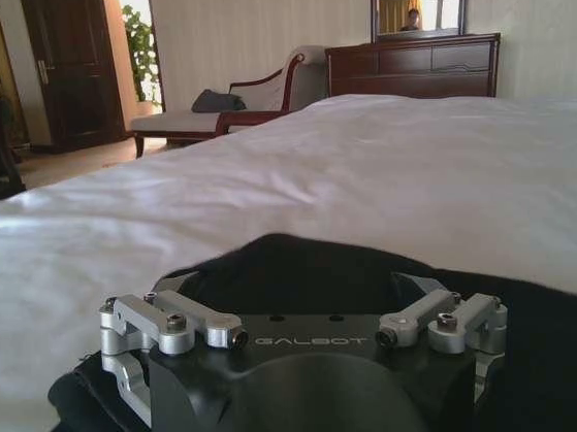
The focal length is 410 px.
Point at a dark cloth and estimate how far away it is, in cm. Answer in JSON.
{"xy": [210, 101], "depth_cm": 371.7}
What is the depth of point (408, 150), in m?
0.623
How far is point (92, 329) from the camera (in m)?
0.243
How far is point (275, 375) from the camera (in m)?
0.105
